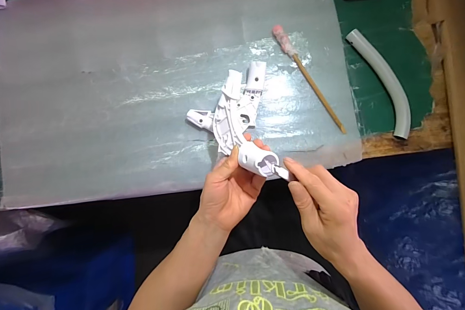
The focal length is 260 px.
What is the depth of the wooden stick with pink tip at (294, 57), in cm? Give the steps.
Edge pixels: (274, 26), (342, 133)
True size ≈ 22.9 cm
Apparent size = √((342 - 274)² + (133 - 26)²) = 127 px
Distance = focal length · true size / apparent size = 260 · 22.9 / 127 = 46.9 cm
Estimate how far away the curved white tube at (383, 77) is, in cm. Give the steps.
Edge pixels: (354, 29), (408, 138)
True size ≈ 21.4 cm
Apparent size = √((408 - 354)² + (138 - 29)²) = 122 px
Distance = focal length · true size / apparent size = 260 · 21.4 / 122 = 45.6 cm
